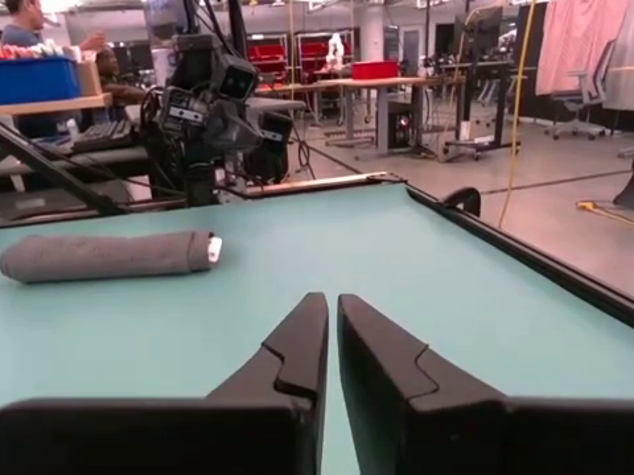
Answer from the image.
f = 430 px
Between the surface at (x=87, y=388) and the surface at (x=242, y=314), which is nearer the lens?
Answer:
The surface at (x=87, y=388)
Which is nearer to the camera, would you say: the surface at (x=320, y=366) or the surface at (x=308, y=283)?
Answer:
The surface at (x=320, y=366)
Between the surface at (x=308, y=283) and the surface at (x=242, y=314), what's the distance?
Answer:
Around 3.4 inches
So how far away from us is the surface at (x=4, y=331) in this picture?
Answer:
Around 14.7 inches
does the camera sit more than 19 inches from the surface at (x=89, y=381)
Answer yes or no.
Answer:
No
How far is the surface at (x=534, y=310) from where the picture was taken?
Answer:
Around 15.7 inches
